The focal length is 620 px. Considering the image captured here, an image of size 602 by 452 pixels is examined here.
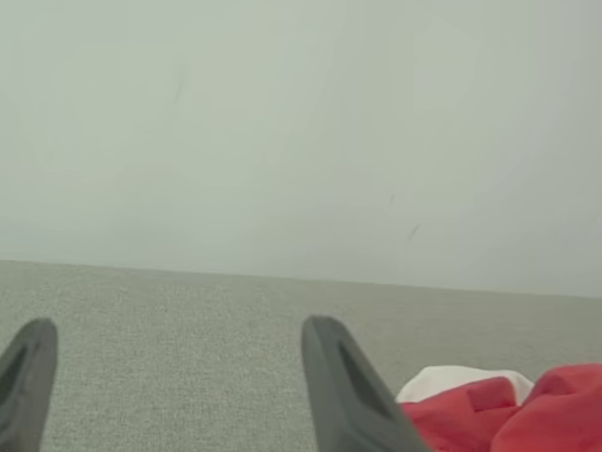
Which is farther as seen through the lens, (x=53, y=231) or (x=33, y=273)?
(x=53, y=231)

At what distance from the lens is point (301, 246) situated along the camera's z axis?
686mm

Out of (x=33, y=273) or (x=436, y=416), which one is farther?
(x=33, y=273)

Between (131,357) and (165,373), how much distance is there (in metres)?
0.025

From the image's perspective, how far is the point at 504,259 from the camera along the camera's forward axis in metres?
0.744

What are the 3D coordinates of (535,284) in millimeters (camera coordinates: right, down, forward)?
(264, 70, 762)

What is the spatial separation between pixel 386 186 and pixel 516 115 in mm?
144

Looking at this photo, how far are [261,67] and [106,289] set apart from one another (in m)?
0.294

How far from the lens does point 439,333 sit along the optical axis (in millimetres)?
443

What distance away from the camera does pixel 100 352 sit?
34.3 cm

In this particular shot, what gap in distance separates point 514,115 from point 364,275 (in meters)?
0.218

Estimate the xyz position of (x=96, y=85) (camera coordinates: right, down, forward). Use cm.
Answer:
(-19.8, -13.8, 59.3)

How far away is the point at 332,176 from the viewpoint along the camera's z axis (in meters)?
0.671

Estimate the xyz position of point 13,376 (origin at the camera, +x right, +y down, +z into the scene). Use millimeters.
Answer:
(-44, 23, 86)

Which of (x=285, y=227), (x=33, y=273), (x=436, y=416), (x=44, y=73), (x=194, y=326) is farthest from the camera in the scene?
(x=285, y=227)

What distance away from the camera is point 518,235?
0.738 metres

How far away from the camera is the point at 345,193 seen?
0.680m

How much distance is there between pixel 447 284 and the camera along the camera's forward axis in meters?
0.739

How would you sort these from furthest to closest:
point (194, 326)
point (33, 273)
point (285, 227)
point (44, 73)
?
point (285, 227)
point (44, 73)
point (33, 273)
point (194, 326)

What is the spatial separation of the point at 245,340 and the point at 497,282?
445 millimetres

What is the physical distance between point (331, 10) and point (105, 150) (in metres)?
0.253

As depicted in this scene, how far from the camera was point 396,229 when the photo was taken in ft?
2.315

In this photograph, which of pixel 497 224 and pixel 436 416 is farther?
pixel 497 224
